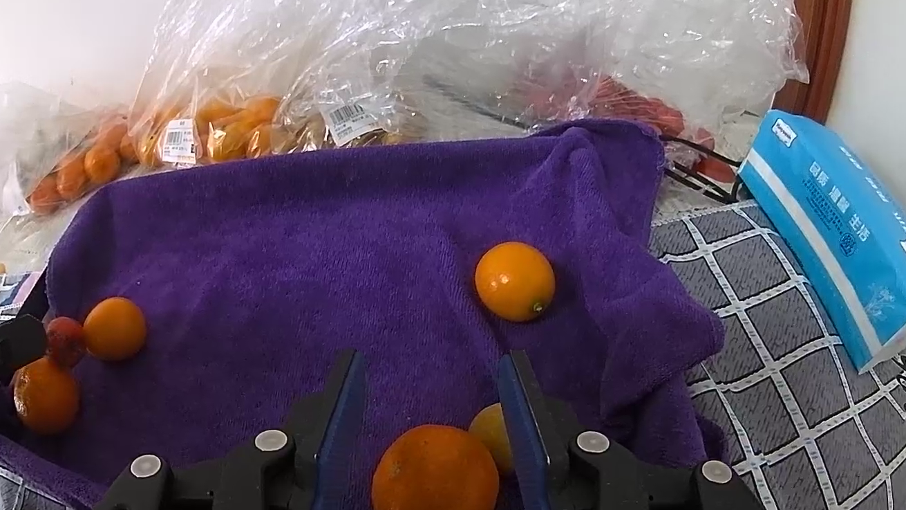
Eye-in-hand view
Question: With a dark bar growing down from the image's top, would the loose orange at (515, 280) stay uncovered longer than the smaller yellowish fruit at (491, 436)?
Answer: no

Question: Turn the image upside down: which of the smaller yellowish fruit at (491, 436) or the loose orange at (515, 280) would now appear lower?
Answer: the loose orange

